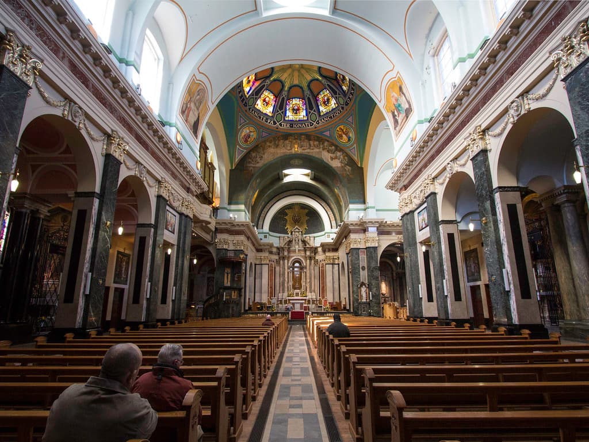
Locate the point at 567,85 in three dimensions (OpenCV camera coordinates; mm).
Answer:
(4510, -2243, 5512)

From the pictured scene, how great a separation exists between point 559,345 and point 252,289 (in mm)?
24982

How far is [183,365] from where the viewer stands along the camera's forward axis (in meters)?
3.92

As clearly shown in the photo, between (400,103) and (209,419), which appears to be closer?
(209,419)

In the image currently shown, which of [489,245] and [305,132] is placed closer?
[489,245]

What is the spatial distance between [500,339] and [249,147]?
66.1 ft

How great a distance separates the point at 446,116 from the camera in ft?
31.9

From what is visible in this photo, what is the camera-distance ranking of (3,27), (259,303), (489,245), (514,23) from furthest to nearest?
(259,303)
(489,245)
(514,23)
(3,27)

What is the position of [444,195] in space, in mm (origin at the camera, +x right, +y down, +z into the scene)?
(4774, -803, 10586)

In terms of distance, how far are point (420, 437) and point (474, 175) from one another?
7377 millimetres

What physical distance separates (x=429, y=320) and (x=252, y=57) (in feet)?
42.5

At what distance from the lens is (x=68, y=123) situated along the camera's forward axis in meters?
7.03

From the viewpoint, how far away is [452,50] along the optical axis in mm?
9602

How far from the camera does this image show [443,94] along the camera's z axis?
11211 mm

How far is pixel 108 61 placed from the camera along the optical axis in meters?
7.66

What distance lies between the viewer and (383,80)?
1390 cm

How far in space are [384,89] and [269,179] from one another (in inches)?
550

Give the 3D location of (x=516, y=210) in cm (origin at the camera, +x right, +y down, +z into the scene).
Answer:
(504, -25, 755)

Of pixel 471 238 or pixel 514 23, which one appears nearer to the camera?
pixel 514 23

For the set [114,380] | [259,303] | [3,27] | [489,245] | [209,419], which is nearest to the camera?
[114,380]

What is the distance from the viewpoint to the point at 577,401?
3.24 meters

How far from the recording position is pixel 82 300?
24.2ft

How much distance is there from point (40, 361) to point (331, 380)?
4128mm
